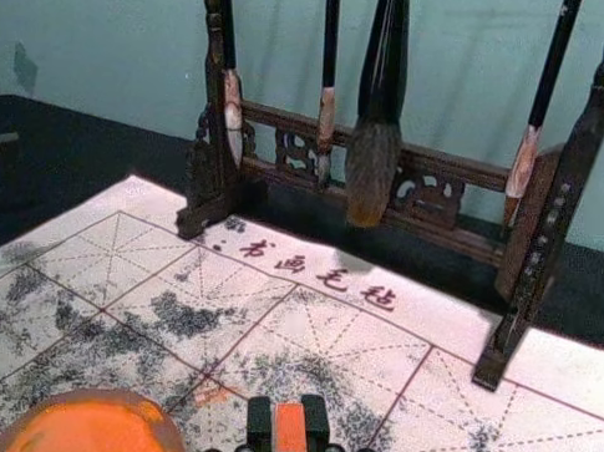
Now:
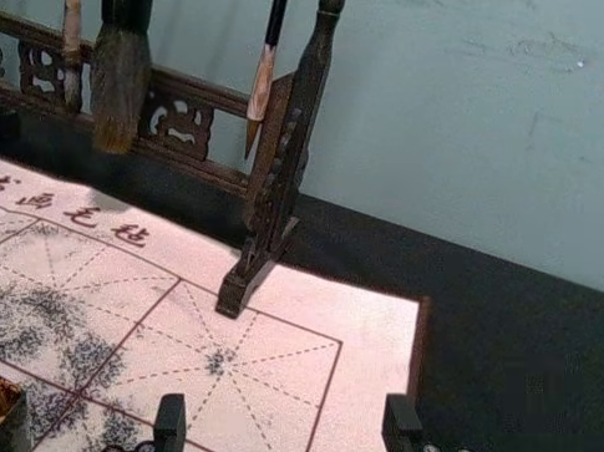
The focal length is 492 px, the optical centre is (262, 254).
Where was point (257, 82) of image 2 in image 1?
[519, 161]
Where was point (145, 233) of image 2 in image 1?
[391, 295]
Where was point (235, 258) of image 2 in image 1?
[485, 322]
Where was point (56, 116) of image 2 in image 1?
[307, 189]
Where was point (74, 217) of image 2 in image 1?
[326, 280]
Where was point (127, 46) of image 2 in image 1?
[382, 138]
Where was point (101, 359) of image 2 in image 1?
[371, 430]
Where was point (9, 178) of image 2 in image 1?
[265, 242]
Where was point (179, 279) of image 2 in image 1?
[432, 346]
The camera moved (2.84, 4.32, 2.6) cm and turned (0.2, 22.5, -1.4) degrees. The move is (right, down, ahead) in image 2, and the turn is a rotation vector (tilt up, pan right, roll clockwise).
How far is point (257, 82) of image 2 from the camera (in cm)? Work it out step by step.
Match in image 1: (519, 161)
Lens distortion: small
With the camera's turn undone = (519, 161) rotated by (-0.2, -22.5, 1.4) degrees = (308, 176)
Disparity in y = 176 - 82 = 94 px
Pixels from centre = 176 - 254 = -78 px
Depth = (focal length * move down - pixels from centre * move ahead) / disparity = (492 * 4.32 - (-78) * 2.6) / 94 = (2125.44 - (-202.8)) / 94 = 2328.24 / 94 = 24.8 cm
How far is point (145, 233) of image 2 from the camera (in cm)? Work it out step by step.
Match in image 1: (391, 295)
Lens distortion: small
With the camera's turn undone = (391, 295) rotated by (-0.2, -22.5, 1.4) degrees = (194, 296)
Disparity in y = 296 - 233 = 63 px
Pixels from centre = 296 - 254 = 42 px
Depth = (focal length * move down - pixels from centre * move ahead) / disparity = (492 * 4.32 - 42 * 2.6) / 63 = (2125.44 - 109.2) / 63 = 2016.24 / 63 = 32.0 cm
